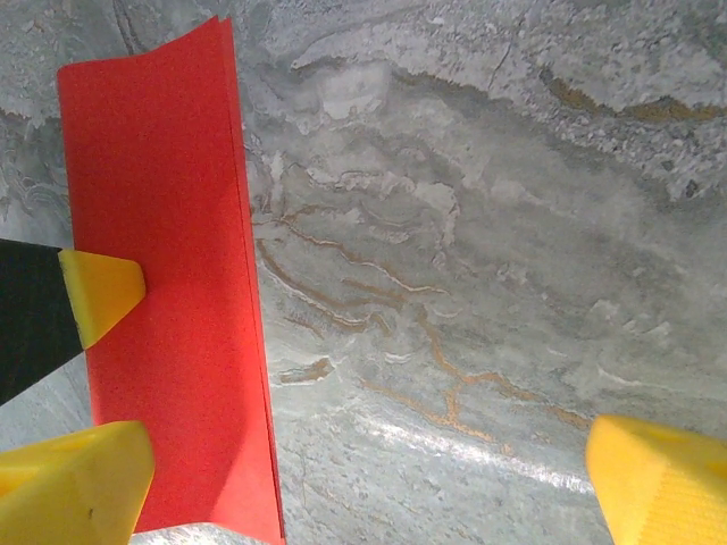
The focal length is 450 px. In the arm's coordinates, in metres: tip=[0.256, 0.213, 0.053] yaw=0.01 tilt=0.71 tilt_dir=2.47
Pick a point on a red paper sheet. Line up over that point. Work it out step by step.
Red paper sheet: at (152, 127)
Spot straight below the gripper: (444, 394)
Error right in the image ≈ -0.126 m
Error up in the image ≈ 0.096 m
Image right, in the arm's axes = (cos(yaw), sin(yaw)) = (cos(0.01), sin(0.01)) = (1.000, 0.010)
Image up, in the arm's axes = (-sin(yaw), cos(yaw)) = (-0.010, 1.000)
Move = error right × image right + error up × image up = -0.126 × (1.000, 0.010) + 0.096 × (-0.010, 1.000) = (-0.127, 0.095) m
New position = tip + move = (0.256, 0.213) + (-0.127, 0.095) = (0.129, 0.308) m
Distance to move = √((-0.127)² + 0.095²) = 0.159 m
Lined up before the move (within 0.02 m)? 0.159 ≥ 0.02, so no
